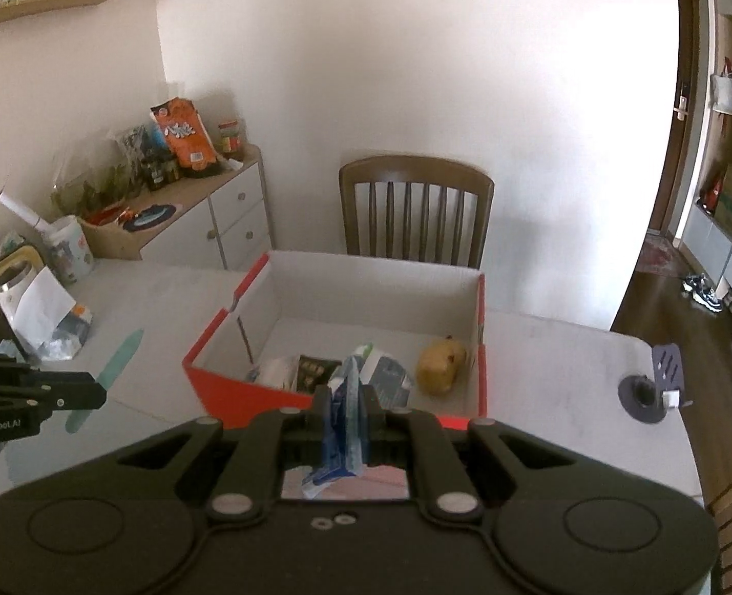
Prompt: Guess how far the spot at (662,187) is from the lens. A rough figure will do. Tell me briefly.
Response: Estimated at 2.25 metres.

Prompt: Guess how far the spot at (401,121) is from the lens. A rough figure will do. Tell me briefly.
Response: Estimated at 1.02 metres.

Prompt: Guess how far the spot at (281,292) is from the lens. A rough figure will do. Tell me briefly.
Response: Estimated at 0.52 metres.

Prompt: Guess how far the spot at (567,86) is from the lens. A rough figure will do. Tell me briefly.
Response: Estimated at 0.82 metres.

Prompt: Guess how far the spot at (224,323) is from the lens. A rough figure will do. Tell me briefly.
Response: Estimated at 0.40 metres.

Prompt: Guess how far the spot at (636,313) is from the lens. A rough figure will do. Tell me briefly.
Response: Estimated at 1.72 metres.

